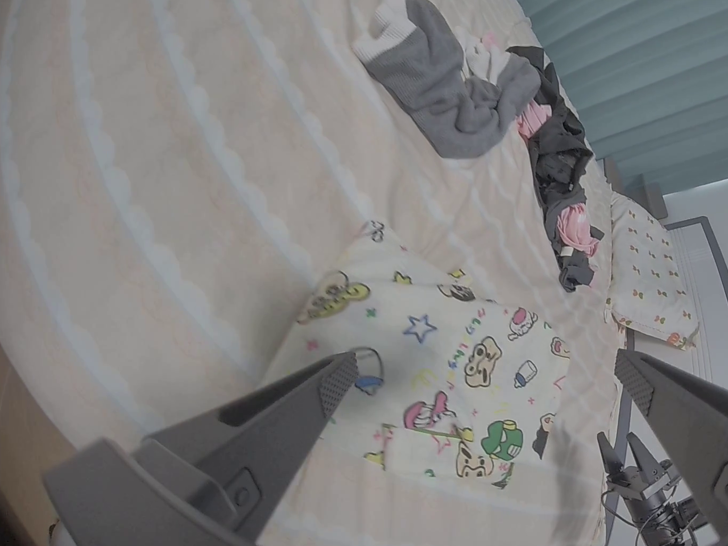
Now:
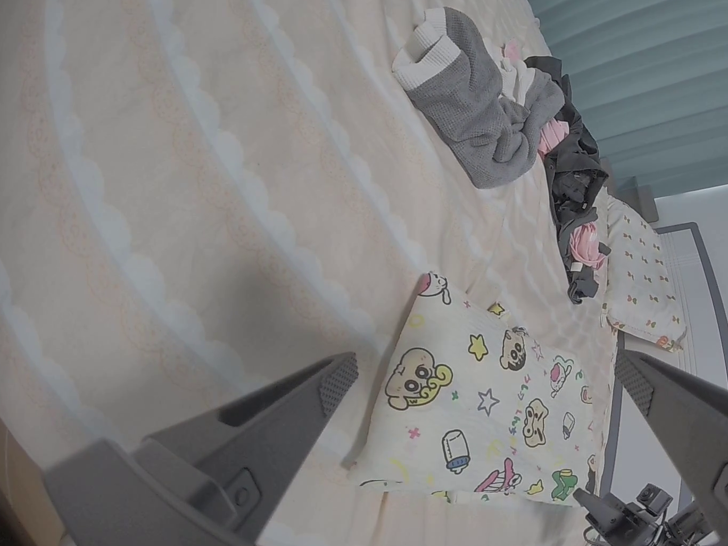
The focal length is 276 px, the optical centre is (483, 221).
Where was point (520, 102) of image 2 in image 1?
[492, 81]
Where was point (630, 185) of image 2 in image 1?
[638, 184]
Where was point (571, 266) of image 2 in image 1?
[561, 251]
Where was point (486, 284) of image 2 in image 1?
[447, 248]
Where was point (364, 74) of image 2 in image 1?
[324, 49]
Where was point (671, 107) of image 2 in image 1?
[672, 99]
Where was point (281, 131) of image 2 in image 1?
[243, 89]
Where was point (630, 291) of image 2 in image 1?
[636, 286]
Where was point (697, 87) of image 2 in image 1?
[697, 76]
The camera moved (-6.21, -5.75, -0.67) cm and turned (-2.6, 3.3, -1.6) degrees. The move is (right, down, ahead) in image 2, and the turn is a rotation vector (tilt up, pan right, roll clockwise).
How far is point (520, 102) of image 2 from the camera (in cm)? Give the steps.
Match in image 1: (492, 81)
Lens distortion: too large to triangulate
Depth ~ 41.9 cm
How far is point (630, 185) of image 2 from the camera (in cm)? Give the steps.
Match in image 1: (638, 184)
Lens distortion: too large to triangulate
Depth ~ 162.4 cm
